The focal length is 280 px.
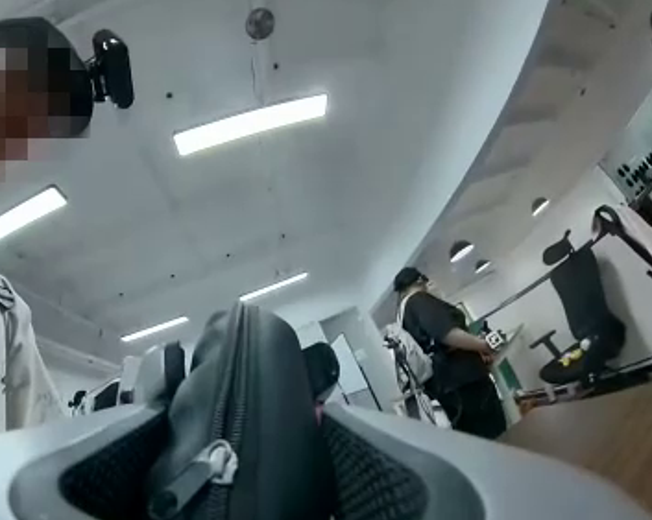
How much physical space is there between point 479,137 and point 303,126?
185.0 centimetres

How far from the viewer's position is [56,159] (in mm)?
1835

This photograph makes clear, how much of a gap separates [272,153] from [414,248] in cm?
218.1

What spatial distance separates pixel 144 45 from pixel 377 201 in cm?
341.5

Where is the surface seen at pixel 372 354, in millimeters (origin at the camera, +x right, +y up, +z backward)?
(925, -1789, -5292)

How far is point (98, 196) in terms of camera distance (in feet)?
7.980

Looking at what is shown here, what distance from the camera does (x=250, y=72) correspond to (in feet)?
7.538

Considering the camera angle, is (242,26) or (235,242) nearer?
(242,26)

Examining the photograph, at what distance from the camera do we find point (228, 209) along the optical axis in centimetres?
364.9

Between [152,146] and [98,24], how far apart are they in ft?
4.209

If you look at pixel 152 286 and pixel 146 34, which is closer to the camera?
pixel 146 34

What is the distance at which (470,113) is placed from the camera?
2.278 meters

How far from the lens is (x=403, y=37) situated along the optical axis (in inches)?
94.55

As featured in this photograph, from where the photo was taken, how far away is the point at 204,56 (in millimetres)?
1958

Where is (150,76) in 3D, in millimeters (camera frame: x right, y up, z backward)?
(-1409, 1645, -1838)

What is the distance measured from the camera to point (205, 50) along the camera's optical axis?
192.8 cm

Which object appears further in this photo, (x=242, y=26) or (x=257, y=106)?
(x=257, y=106)
